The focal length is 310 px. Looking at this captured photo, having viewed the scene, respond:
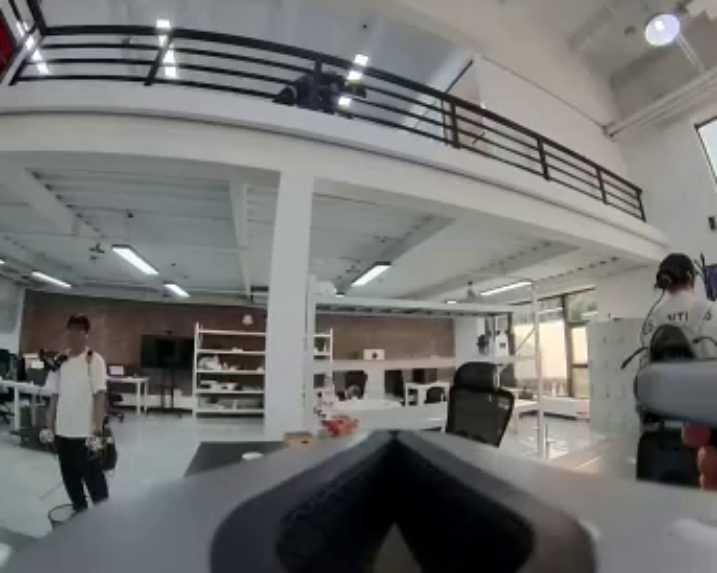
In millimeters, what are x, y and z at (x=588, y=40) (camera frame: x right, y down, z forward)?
(3544, -3950, 3471)

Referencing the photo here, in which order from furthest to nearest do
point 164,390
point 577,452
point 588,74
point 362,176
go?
point 164,390 → point 588,74 → point 577,452 → point 362,176

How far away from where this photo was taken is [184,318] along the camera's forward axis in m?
5.86

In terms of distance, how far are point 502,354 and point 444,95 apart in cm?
248.4

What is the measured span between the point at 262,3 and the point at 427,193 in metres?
4.39

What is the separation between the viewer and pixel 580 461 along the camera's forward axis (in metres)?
2.78

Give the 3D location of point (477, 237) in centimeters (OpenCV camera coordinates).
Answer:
(142.9, -59.8, 361.0)

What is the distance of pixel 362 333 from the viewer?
620.8 cm

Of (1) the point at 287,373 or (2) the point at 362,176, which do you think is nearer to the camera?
(1) the point at 287,373

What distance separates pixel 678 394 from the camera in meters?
0.10

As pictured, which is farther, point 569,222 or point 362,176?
point 569,222

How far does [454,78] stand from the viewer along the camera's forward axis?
3914 millimetres

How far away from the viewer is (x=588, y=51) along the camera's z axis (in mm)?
3789

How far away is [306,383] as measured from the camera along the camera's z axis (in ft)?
5.87

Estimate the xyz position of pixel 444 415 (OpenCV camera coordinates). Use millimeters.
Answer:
(634, 977, 2229)

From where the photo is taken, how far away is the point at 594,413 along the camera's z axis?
414.5 cm

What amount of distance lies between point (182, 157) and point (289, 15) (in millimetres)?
4120

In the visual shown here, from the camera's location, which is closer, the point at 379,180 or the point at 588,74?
the point at 379,180

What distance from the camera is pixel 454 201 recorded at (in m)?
2.27

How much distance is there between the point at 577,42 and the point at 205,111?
563.7 cm

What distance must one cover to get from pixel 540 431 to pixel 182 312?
20.200 ft

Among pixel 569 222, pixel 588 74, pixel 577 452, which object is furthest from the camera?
pixel 588 74

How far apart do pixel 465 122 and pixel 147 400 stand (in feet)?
22.70
